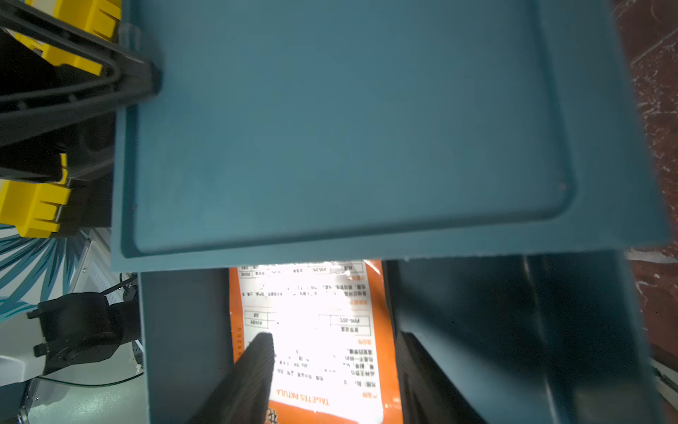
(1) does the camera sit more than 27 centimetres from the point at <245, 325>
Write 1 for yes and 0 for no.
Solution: 0
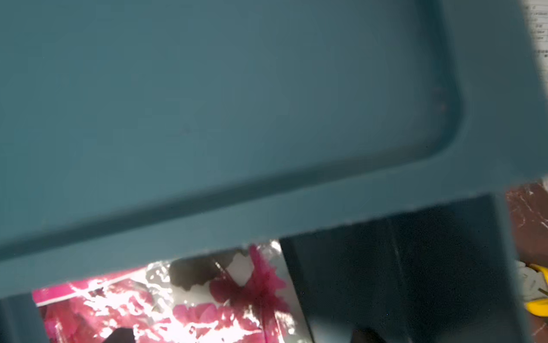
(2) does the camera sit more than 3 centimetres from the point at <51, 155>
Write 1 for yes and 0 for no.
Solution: 1
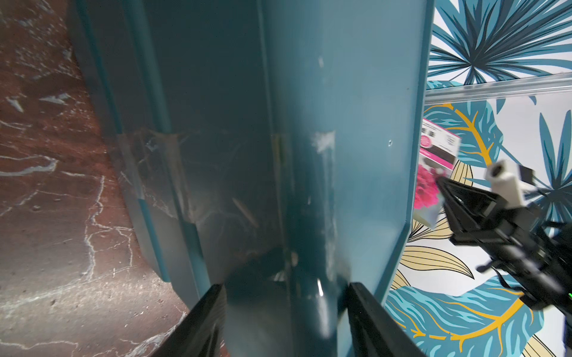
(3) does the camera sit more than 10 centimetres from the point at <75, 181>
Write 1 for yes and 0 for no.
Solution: 1
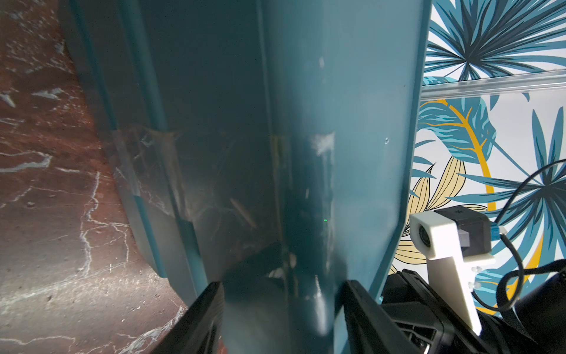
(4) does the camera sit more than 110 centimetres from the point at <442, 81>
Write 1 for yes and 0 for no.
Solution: 0
